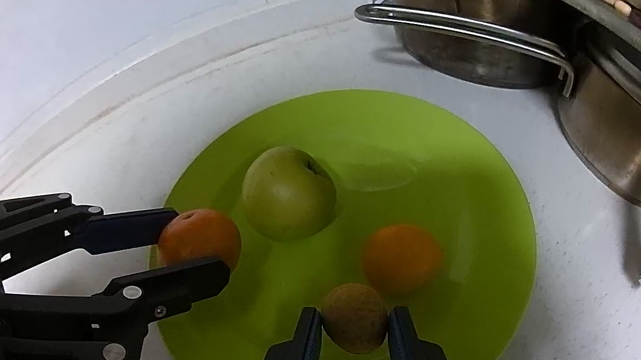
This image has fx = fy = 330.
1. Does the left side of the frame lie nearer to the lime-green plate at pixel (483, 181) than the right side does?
no
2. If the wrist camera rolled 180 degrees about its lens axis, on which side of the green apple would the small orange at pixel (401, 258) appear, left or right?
left
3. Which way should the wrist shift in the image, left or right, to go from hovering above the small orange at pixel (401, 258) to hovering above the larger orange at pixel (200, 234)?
left
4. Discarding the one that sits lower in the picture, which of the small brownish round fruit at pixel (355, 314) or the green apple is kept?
the green apple
